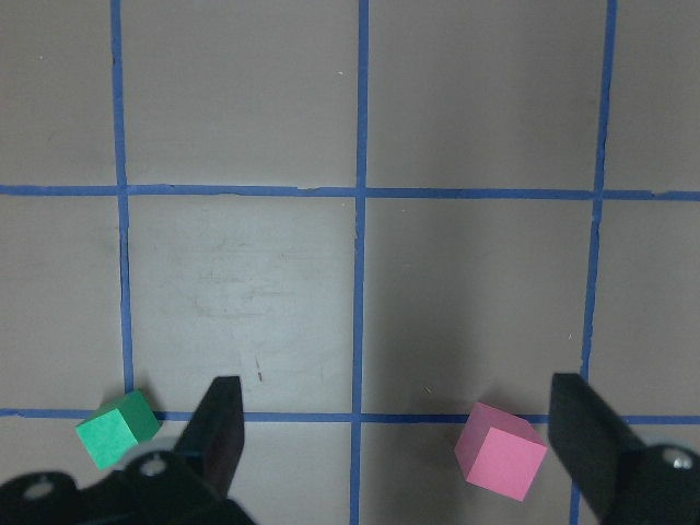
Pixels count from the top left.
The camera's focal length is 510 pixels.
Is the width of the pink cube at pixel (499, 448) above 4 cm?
yes
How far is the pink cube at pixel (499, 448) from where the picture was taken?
about 47.9 cm
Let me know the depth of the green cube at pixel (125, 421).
about 48.3 cm
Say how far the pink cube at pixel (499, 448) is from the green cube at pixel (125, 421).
about 35.3 cm
